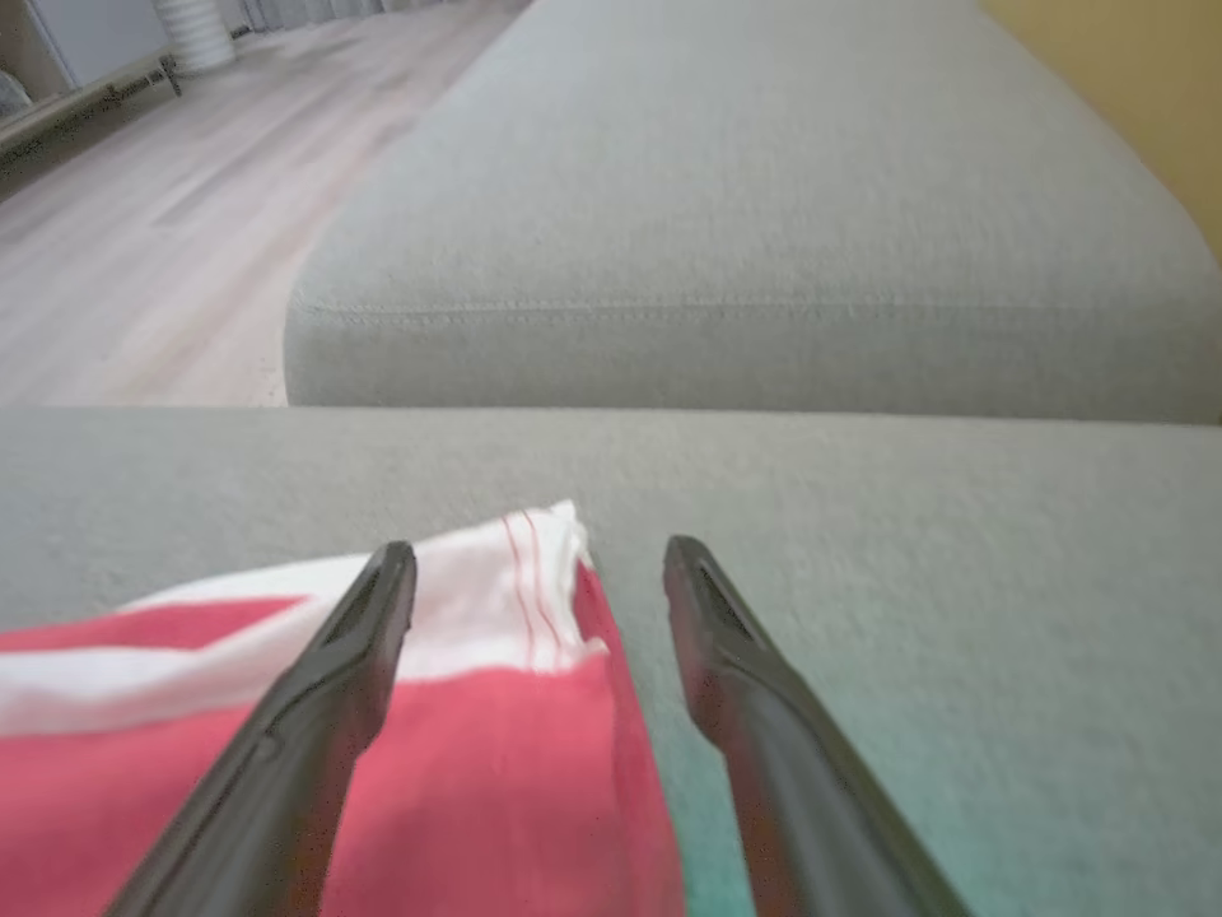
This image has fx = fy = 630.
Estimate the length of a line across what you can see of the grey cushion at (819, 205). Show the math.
Actual size ≈ 50.1 cm
Endpoints: (353, 197), (1184, 213)
Size in pixels = √((1184 − 353)² + (213 − 197)²) = 831 px
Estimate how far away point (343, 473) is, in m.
0.22
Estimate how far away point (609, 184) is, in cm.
37.9
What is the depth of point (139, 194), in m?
1.65
